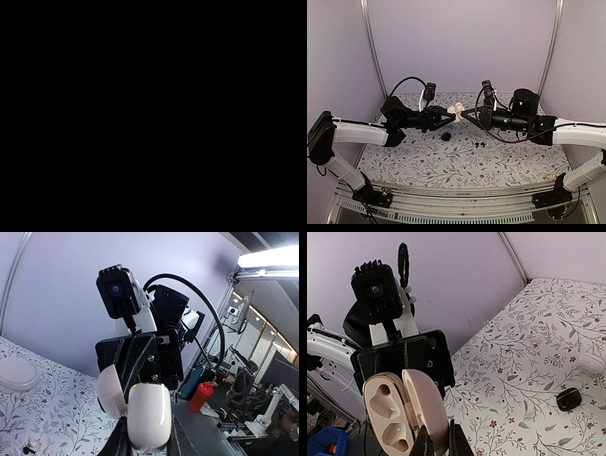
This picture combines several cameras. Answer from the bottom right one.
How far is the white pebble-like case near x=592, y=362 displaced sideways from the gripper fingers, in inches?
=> Right by 13.2 inches.
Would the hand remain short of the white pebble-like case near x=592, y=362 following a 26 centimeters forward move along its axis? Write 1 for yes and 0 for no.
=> 0
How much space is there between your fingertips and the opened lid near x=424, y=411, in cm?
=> ~2.1 centimeters.
